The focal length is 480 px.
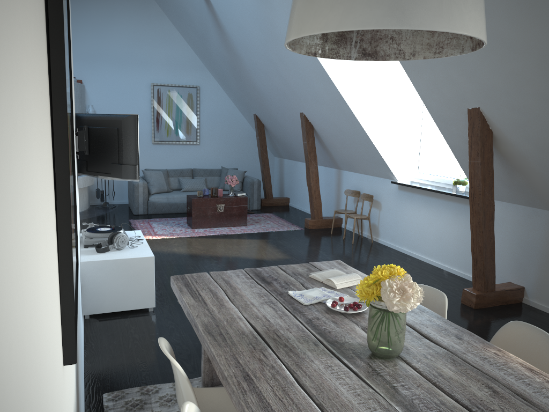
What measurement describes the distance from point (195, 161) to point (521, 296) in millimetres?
6994

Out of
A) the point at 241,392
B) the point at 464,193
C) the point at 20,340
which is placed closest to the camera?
the point at 20,340

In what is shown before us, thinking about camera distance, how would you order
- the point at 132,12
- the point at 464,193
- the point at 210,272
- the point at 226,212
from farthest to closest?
the point at 132,12 > the point at 226,212 > the point at 464,193 > the point at 210,272

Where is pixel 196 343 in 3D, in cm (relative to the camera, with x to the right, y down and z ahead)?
(-60, 105, 364)

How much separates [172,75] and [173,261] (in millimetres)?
5118

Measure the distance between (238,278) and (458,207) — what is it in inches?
142

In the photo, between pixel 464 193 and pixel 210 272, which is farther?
pixel 464 193

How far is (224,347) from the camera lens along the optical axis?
1.91 metres

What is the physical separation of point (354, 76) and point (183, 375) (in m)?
4.98

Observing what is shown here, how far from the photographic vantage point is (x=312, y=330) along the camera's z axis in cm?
209

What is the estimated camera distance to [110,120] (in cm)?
455

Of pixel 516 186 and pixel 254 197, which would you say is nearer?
pixel 516 186

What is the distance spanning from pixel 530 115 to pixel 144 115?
747 cm

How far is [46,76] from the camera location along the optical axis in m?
0.90

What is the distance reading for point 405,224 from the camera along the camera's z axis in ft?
21.1

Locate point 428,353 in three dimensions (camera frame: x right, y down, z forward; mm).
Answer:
(616, 590, 1906)

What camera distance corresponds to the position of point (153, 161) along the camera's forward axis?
383 inches

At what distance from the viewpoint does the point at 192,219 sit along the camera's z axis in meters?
7.50

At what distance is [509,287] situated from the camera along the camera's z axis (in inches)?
184

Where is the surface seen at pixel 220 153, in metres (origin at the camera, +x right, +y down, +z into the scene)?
(-1.16, -1.12, 10.23)

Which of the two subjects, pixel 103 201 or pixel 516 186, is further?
pixel 103 201

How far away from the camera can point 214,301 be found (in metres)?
2.40

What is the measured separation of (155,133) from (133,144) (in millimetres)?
5349
